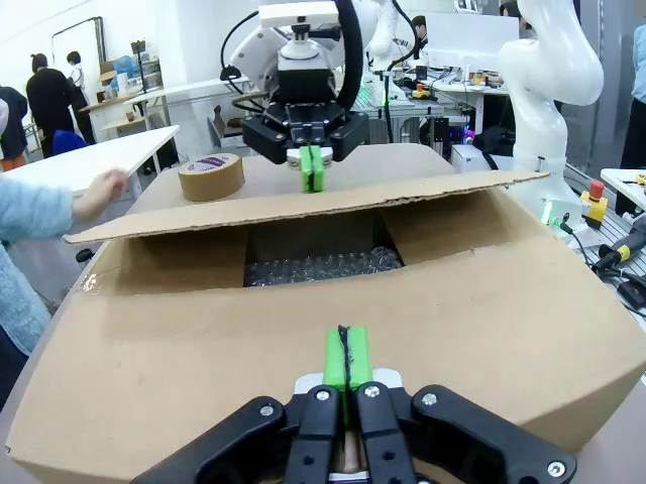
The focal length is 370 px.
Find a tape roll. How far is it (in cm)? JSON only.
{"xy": [209, 178], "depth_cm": 57.2}
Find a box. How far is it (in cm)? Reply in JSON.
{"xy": [495, 315], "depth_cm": 17.7}
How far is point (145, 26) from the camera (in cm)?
370.0
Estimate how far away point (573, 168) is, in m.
2.973
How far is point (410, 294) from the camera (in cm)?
20.1
